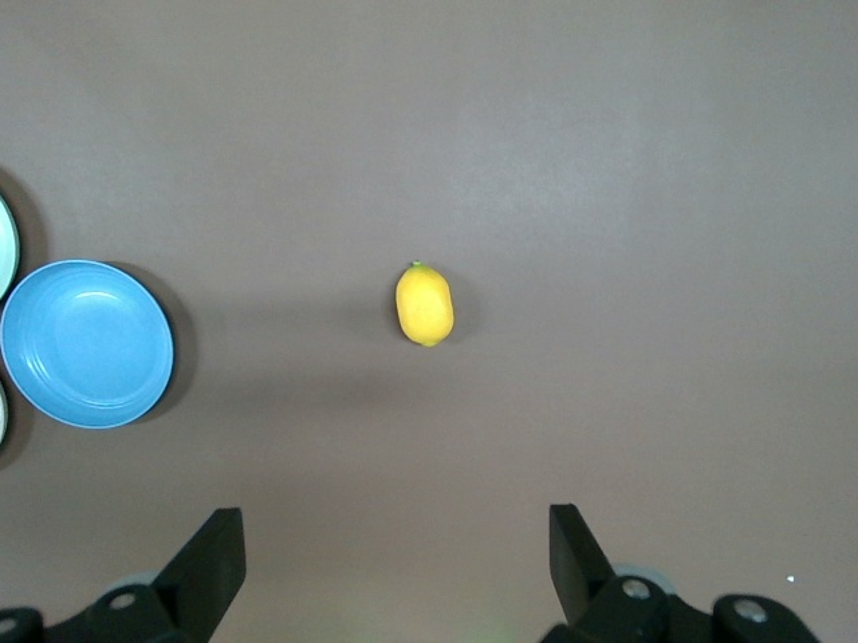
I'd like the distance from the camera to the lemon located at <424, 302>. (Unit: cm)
about 53.5 centimetres
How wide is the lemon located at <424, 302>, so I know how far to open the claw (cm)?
about 5.8 centimetres
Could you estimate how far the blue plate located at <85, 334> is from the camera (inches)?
about 23.6 inches
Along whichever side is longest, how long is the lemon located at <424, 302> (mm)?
about 92 millimetres
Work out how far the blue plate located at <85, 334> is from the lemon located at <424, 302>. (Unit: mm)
about 403 millimetres
